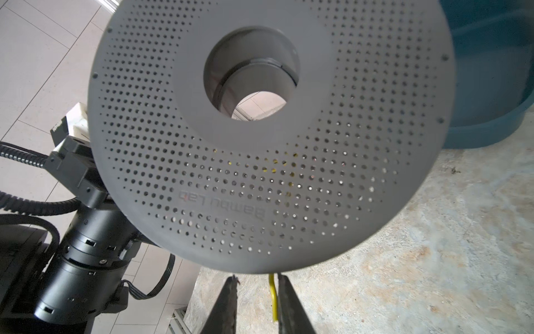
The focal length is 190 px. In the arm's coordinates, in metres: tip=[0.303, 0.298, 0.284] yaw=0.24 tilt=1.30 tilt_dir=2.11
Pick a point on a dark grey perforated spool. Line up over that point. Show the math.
Dark grey perforated spool: pixel (260, 196)
Spot straight below the gripper: (407, 322)
Error right in the image ≈ 0.023 m, after correcting for the viewing angle (in raw pixels, the point is left of the landing spot)
Error up in the image ≈ 0.031 m
Image right, in the arm's axes = (cos(yaw), sin(yaw)) = (cos(0.24), sin(0.24)) = (0.971, 0.238)
Image up, in the arm's axes = (-sin(yaw), cos(yaw)) = (-0.238, 0.971)
Move = error right × image right + error up × image up = 0.023 × (0.971, 0.238) + 0.031 × (-0.238, 0.971) = (0.015, 0.036) m
Goal = tip + move = (0.303, 0.298) + (0.015, 0.036) = (0.318, 0.334) m
Length of the move = √(0.015² + 0.036²) = 0.039 m
Lined up before moving (within 0.02 m)? 0.039 ≥ 0.02, so no
